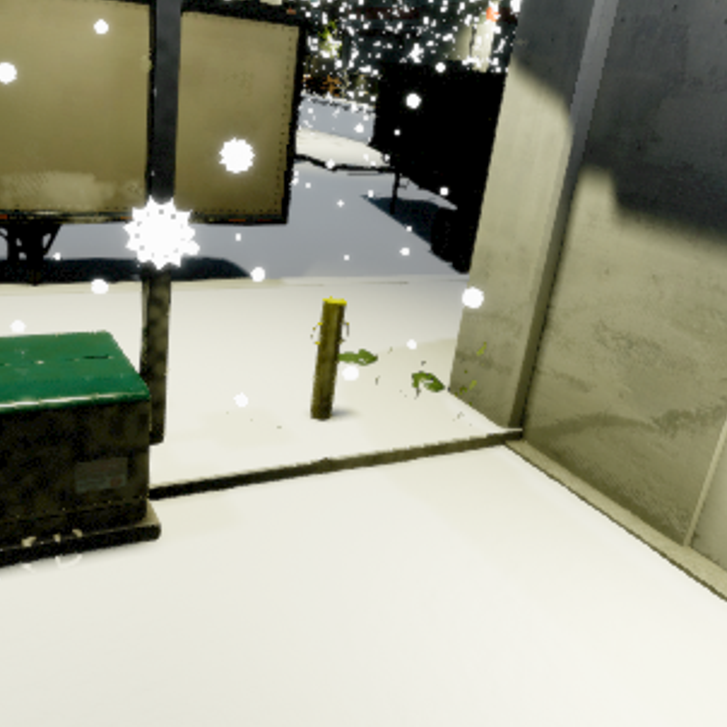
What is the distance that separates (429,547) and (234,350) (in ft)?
12.7

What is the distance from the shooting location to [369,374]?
8.64 meters

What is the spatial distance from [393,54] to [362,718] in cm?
7229

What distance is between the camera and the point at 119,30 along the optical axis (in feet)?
29.9

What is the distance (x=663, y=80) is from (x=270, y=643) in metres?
5.10

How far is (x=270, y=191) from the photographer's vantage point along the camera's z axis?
1088 centimetres

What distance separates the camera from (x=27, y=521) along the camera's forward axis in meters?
5.00

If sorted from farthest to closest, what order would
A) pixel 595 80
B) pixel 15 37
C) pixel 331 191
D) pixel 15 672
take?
1. pixel 331 191
2. pixel 15 37
3. pixel 595 80
4. pixel 15 672

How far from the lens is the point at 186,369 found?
808 centimetres

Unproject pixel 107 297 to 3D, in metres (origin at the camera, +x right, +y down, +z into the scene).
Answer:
(-3.40, -0.86, 9.97)

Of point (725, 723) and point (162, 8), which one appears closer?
point (725, 723)

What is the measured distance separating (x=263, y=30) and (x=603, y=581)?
7902 millimetres

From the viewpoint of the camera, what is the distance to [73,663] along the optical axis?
4263 mm

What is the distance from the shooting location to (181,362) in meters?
8.23

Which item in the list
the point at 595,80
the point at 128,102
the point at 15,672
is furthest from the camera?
the point at 128,102

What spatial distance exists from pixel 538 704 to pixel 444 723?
2.02 ft

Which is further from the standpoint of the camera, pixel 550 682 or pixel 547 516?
pixel 547 516

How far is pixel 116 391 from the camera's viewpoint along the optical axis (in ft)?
16.6

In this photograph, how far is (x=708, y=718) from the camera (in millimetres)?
4629

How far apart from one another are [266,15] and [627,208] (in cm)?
579

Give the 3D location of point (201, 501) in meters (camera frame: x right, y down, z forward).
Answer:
(-1.30, 1.10, 6.01)

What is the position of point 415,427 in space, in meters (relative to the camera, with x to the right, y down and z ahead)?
(0.48, 0.63, 7.51)

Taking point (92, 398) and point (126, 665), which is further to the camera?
point (92, 398)
